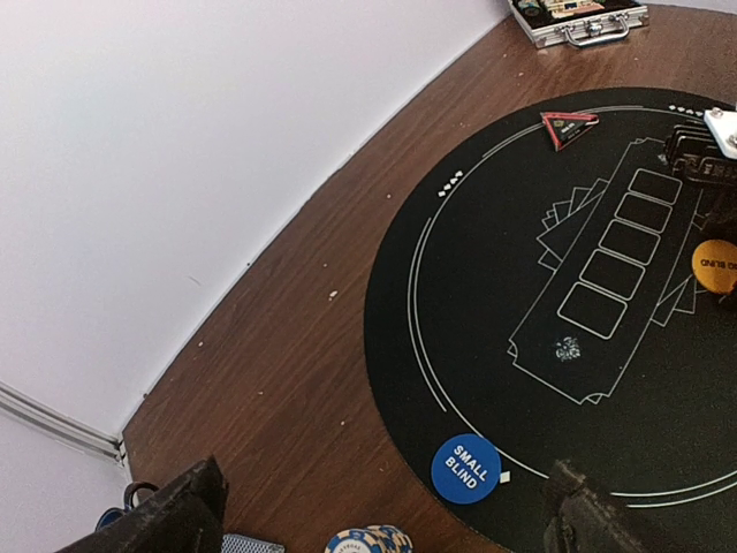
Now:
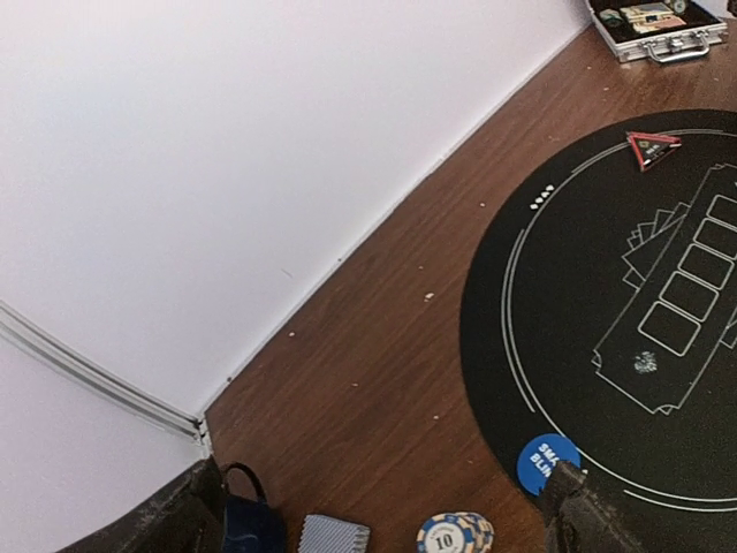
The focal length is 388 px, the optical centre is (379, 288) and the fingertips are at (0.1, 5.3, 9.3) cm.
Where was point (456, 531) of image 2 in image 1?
[363, 548]
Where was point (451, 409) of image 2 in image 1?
[359, 413]
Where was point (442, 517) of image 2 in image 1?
[347, 534]
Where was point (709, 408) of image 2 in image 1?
[644, 393]
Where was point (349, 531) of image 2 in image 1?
[263, 551]
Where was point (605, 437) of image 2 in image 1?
[526, 433]
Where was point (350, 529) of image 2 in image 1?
[264, 548]
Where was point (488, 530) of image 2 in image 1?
[406, 544]
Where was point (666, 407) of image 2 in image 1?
[594, 396]
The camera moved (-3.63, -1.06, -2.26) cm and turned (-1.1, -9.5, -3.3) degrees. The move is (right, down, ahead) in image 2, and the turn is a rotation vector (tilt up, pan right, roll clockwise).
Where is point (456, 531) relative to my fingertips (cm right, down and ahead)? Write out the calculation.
In image 1: (363, 548)
Lens distortion: too large to triangulate
Depth ≈ 21.7 cm
Right of the camera ≈ 5.1 cm
Down from the camera ≈ 15.9 cm
Offset = (right, down, depth) - fingertips = (5.1, 15.9, 21.7) - (0.1, 5.3, 9.3) = (5.0, 10.6, 12.4) cm
Would the fingertips close on that exact spot? no
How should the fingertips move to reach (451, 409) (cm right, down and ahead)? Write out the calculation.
In image 1: (359, 413)
Lens distortion: too large to triangulate
Depth ≈ 33.2 cm
Right of the camera ≈ 6.5 cm
Down from the camera ≈ 10.9 cm
Offset = (right, down, depth) - fingertips = (6.5, 10.9, 33.2) - (0.1, 5.3, 9.3) = (6.4, 5.6, 23.9) cm
Would the fingertips close on that exact spot? no
